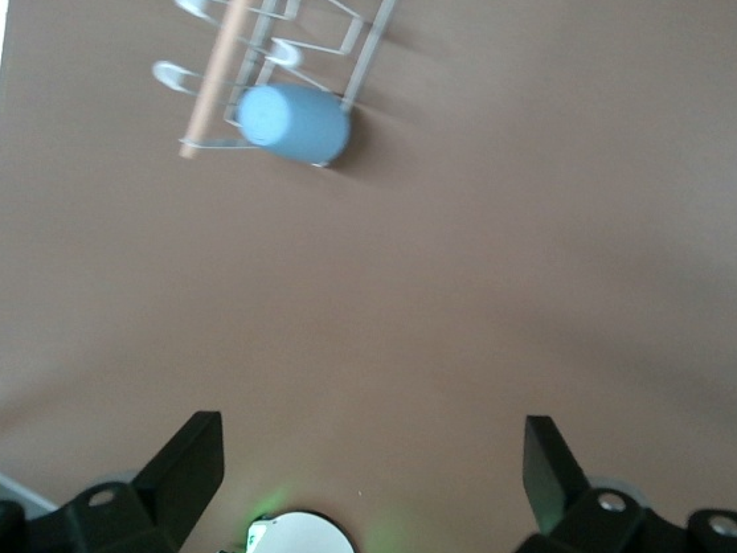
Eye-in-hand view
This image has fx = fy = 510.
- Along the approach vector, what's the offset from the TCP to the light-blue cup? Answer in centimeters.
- 31.1 cm
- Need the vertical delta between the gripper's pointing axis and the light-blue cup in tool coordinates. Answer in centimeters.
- up by 15.1 cm
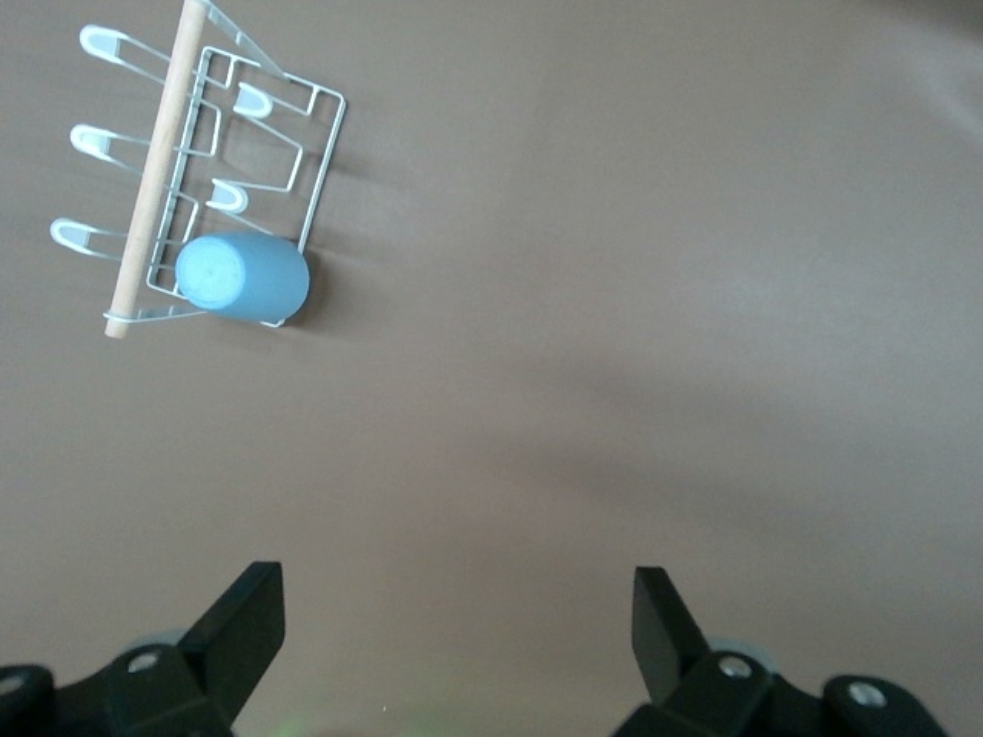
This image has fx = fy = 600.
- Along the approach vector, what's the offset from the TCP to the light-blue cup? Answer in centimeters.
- 28.1 cm
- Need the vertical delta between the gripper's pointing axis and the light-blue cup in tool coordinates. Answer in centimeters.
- up by 11.1 cm
